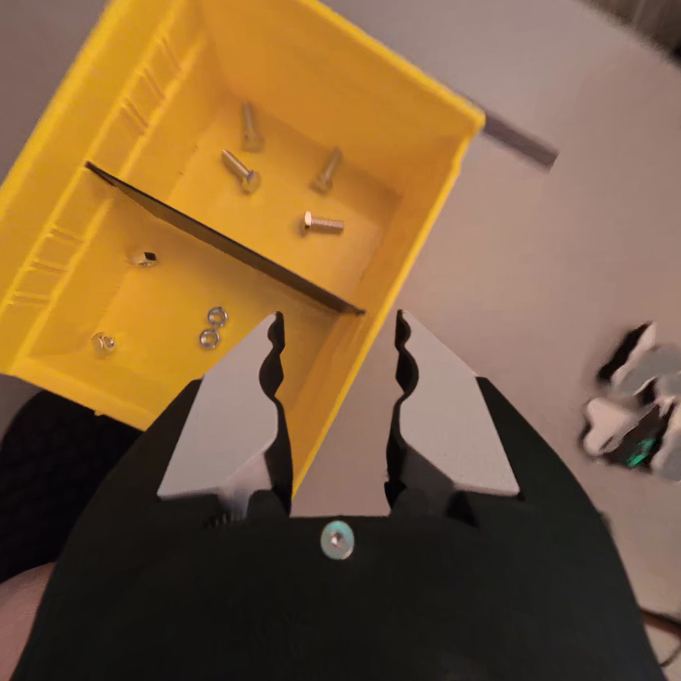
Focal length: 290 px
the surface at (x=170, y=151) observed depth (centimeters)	23.2
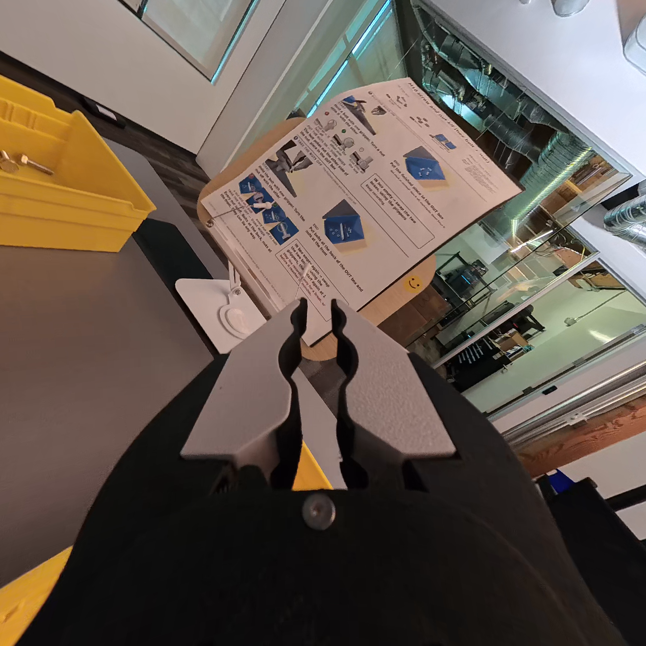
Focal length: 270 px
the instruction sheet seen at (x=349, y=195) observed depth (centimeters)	38.9
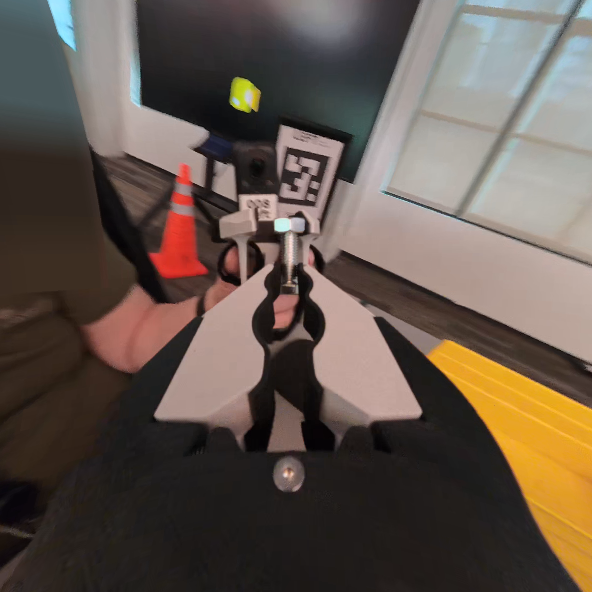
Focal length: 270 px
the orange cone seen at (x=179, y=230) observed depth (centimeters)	170.6
